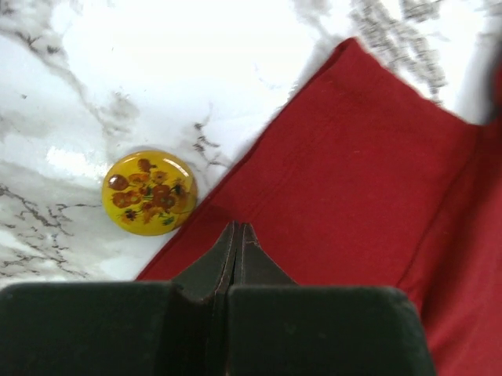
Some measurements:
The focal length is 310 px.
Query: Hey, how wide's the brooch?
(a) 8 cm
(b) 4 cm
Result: (b) 4 cm
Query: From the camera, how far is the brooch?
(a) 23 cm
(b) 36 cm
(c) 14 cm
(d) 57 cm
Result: (c) 14 cm
